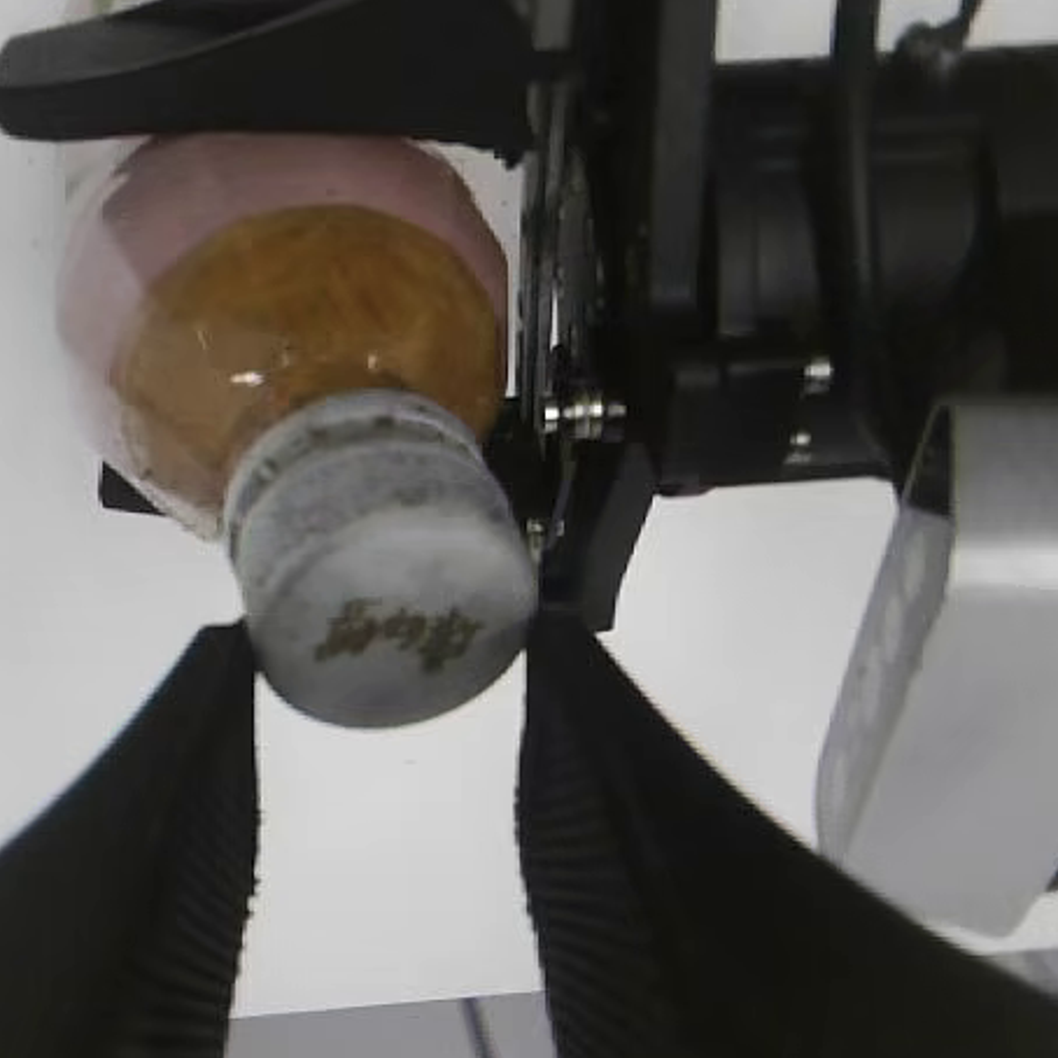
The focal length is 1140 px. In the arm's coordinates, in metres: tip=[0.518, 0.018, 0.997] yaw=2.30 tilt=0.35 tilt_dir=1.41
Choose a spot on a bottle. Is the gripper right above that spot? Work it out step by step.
Bottle: at (285, 301)
Going straight down, the gripper lands at: (395, 714)
Gap right in the image ≈ -0.003 m
Gap up in the image ≈ 0.025 m
Image right, in the arm's axes = (cos(yaw), sin(yaw)) = (cos(2.30), sin(2.30)) = (-0.666, 0.746)
Image up, in the arm's axes = (-sin(yaw), cos(yaw)) = (-0.746, -0.666)
Move = gap right × image right + gap up × image up = -0.003 × (-0.666, 0.746) + 0.025 × (-0.746, -0.666) = (-0.017, -0.019) m
New position = tip + move = (0.518, 0.018) + (-0.017, -0.019) = (0.501, -0.001) m
Distance to move = √((-0.017)² + (-0.019)²) = 0.025 m
Lined up (within 0.02 m)? 0.025 ≥ 0.02, so no
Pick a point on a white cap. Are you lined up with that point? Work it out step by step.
White cap: at (371, 539)
Going straight down, the gripper lands at: (395, 714)
Gap right in the image ≈ -0.001 m
Gap up in the image ≈ 0.021 m
Image right, in the arm's axes = (cos(yaw), sin(yaw)) = (cos(2.30), sin(2.30)) = (-0.666, 0.746)
Image up, in the arm's axes = (-sin(yaw), cos(yaw)) = (-0.746, -0.666)
Move = gap right × image right + gap up × image up = -0.001 × (-0.666, 0.746) + 0.021 × (-0.746, -0.666) = (-0.015, -0.015) m
New position = tip + move = (0.518, 0.018) + (-0.015, -0.015) = (0.503, 0.003) m
Distance to move = √((-0.015)² + (-0.015)²) = 0.021 m
Lined up (within 0.02 m)? 0.021 ≥ 0.02, so no
